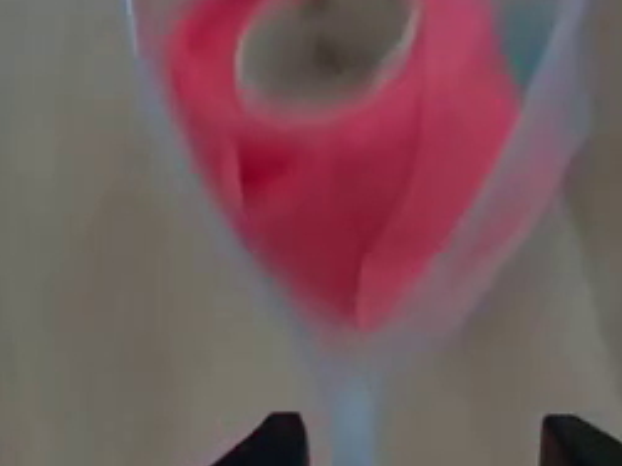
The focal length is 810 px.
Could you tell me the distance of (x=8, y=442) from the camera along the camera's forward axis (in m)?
0.252

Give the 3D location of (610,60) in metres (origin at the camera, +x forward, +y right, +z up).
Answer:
(0.266, 0.098, 0.056)

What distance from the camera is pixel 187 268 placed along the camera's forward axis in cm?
26.2

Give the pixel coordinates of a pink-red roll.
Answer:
(333,92)

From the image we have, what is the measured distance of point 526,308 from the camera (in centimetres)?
24.4

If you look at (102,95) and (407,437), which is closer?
(407,437)

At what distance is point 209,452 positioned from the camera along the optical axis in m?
0.243

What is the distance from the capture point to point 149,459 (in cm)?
24.5

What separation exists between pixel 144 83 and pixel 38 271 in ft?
0.243

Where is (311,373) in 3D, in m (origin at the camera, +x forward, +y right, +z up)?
(0.246, 0.000, -0.044)

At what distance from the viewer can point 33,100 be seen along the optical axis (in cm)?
29.0

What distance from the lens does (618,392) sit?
0.762 ft

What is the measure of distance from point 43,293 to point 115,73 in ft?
0.265

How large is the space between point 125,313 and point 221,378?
1.53 inches

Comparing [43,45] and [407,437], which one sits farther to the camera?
[43,45]

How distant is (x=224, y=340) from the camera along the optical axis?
25.3cm

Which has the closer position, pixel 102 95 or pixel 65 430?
pixel 65 430

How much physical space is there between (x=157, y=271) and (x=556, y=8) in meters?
0.159
